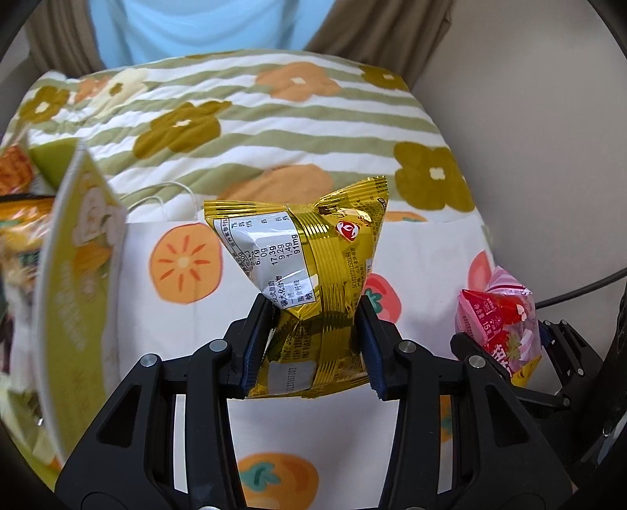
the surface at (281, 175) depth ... 511 mm
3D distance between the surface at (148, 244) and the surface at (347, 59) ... 1203 mm
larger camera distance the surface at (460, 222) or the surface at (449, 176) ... The surface at (449, 176)
